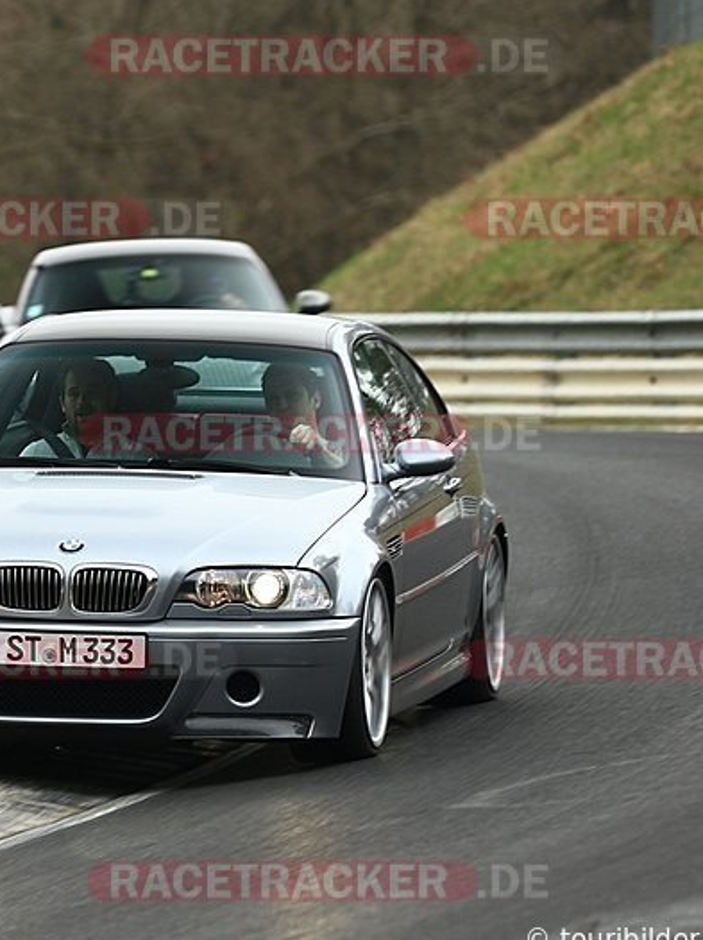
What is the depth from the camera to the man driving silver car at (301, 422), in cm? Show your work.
Edge pixels: (286, 362), (319, 466)
Physical size across the view ≈ 38.1 cm
Size in the image = √((319 - 286)² + (466 - 362)²) = 109 px
Focal length ≈ 5240 px
Depth = focal length × physical size / size in the image = 5240 × 38.1 / 109 = 1831.6 cm
